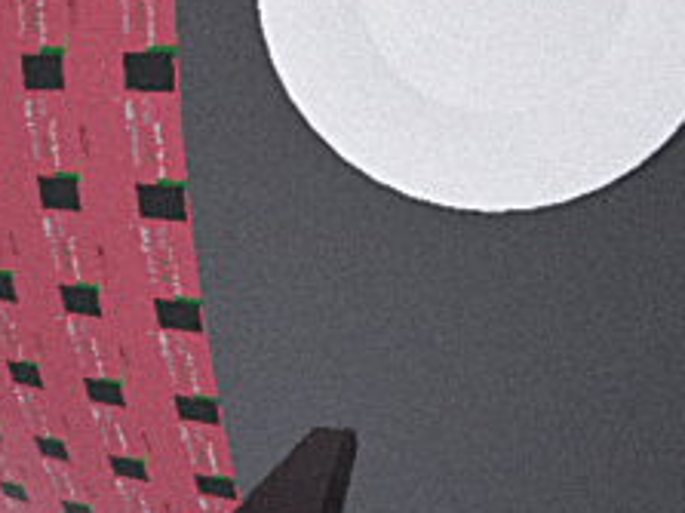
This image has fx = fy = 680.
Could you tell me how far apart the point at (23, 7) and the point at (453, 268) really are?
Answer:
143.9 cm
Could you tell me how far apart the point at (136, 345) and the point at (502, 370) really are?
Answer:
151.2 cm
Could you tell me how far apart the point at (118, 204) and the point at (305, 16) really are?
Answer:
135.0 cm
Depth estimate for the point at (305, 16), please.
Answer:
34.8 cm
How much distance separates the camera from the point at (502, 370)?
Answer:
43.3 cm
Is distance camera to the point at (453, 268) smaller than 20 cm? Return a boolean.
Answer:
false
